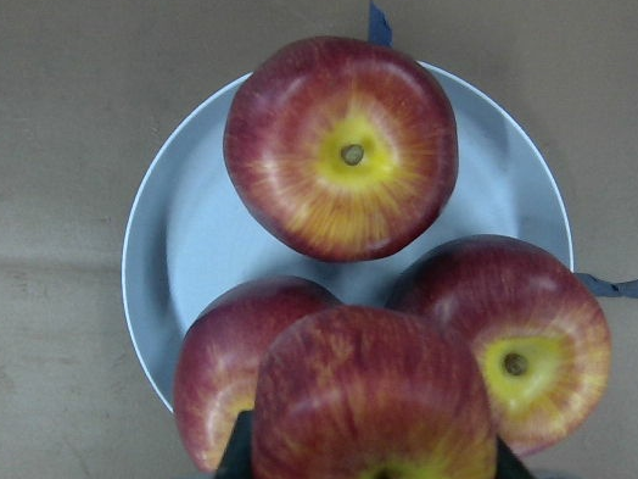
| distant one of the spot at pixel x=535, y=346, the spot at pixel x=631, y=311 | The spot at pixel x=631, y=311 |
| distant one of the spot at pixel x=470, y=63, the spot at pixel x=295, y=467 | The spot at pixel x=470, y=63 |
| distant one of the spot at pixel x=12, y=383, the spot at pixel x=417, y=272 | The spot at pixel x=12, y=383 |
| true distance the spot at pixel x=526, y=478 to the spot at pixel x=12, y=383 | 9.1 in |
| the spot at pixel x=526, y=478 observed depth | 4.6 in |
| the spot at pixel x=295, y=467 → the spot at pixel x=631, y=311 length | 8.1 in |
